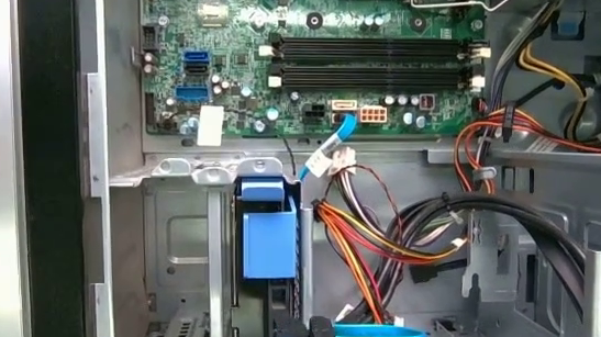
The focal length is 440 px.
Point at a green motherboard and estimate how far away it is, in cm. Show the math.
Location: (277, 20)
Endpoints: (143, 17), (483, 17)
Size in pixels = 483 − 143 = 340 px
Real size ≈ 24.4 cm
Depth = focal length × real size ÷ size in pixels = 440 × 24.4 ÷ 340 = 31.6 cm
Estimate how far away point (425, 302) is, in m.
0.339
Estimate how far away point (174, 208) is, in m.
0.323
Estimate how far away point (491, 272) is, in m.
0.281
